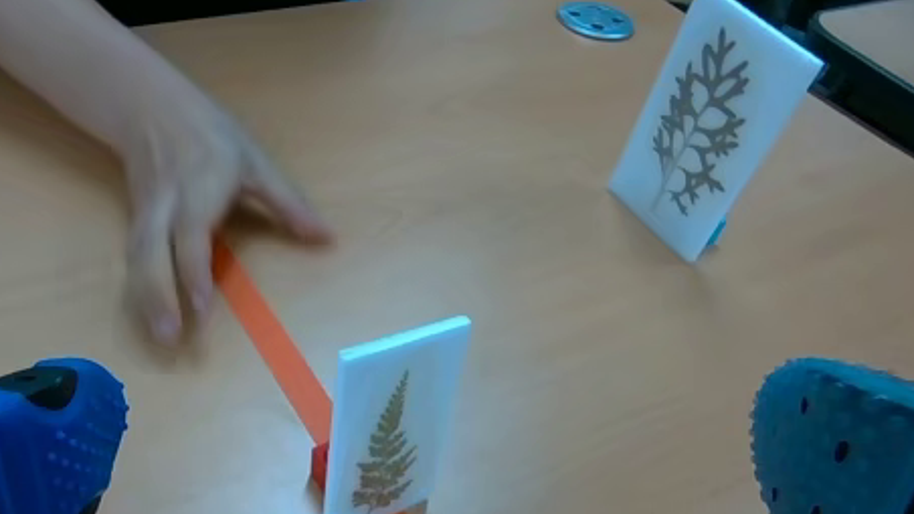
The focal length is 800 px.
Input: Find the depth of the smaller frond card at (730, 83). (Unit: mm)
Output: ~461 mm
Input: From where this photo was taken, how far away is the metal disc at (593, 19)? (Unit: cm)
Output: ~73.1 cm
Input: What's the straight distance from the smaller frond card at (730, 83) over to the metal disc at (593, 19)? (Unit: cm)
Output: ~31.1 cm
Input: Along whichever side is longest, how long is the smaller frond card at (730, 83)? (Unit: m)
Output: ~0.140 m
